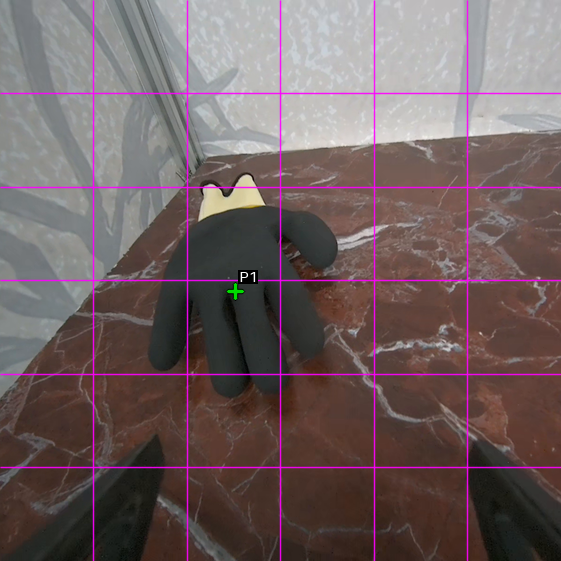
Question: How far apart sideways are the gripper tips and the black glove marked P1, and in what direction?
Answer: It comes to 50 mm to the left.

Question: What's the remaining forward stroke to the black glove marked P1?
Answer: About 126 mm.

